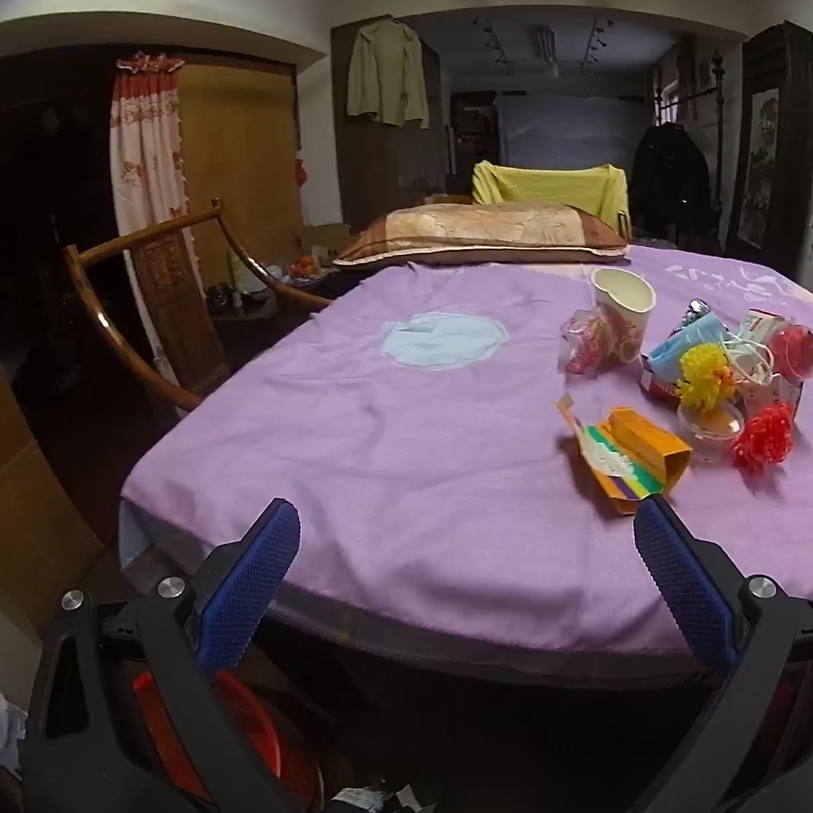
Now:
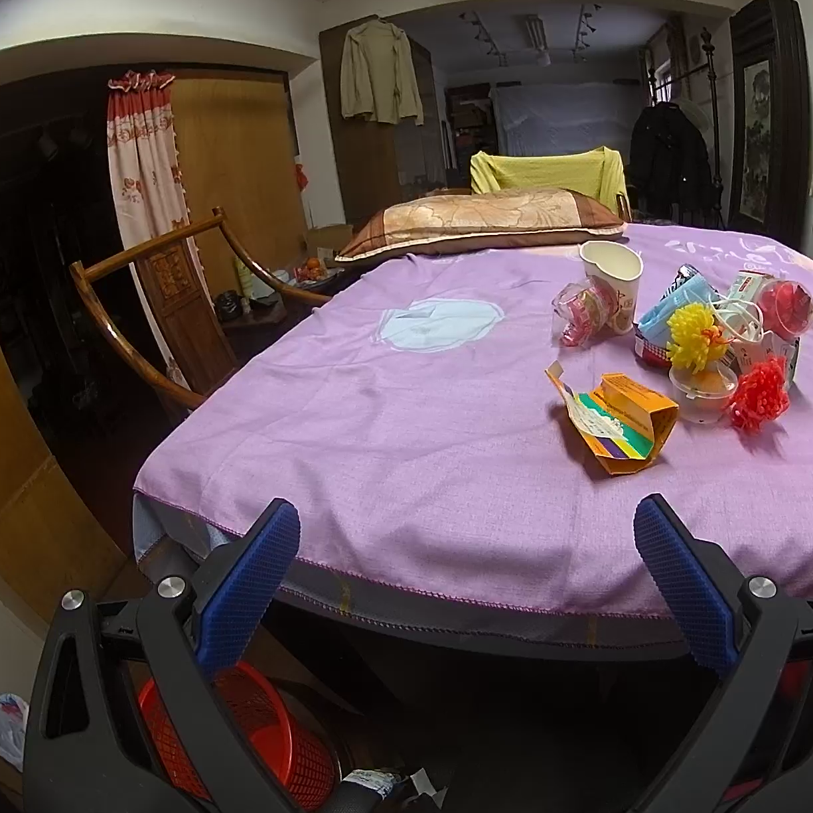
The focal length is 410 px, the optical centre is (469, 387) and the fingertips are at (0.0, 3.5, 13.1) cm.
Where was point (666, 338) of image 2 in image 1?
[677, 376]
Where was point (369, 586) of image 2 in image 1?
[374, 618]
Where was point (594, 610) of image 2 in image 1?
[602, 648]
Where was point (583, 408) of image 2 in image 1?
[592, 442]
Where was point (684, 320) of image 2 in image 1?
[698, 360]
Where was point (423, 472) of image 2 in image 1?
[431, 502]
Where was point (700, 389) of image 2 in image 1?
[708, 429]
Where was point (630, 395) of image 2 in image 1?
[640, 432]
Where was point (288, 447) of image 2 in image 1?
[286, 466]
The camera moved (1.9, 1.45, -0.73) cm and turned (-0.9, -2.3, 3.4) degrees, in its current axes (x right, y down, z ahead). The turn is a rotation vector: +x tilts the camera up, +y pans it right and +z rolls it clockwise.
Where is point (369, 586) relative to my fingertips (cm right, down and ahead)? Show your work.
Match in image 1: (374, 618)
Lens distortion: large, but it has little effect on this depth
With the camera's turn undone = (374, 618) rotated by (0.9, 2.3, -3.4) degrees = (405, 612)
Parallax in x = 405 - 369 = 36 px
Pixels from centre = 405 - 469 = -64 px
Depth = (focal length * move right - pixels from centre * move ahead) / parallax = (410 * 1.9 - (-64) * (-0.73)) / 36 = (779 - 46.72) / 36 = 732.28 / 36 = 20.3 cm
Right of the camera ≈ -5.5 cm
Down from the camera ≈ 11.0 cm
Offset = (right, down, depth) - fingertips = (-5.5, 11.0, 20.3) - (0.0, 3.5, 13.1) = (-5.5, 7.5, 7.2) cm
Between the fingers? no
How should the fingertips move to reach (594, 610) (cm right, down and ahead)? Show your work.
Match in image 1: (602, 648)
Lens distortion: too large to triangulate
Depth ≈ 17.0 cm
Right of the camera ≈ 6.1 cm
Down from the camera ≈ 10.8 cm
Offset = (right, down, depth) - fingertips = (6.1, 10.8, 17.0) - (0.0, 3.5, 13.1) = (6.1, 7.3, 3.9) cm
Between the fingers? no
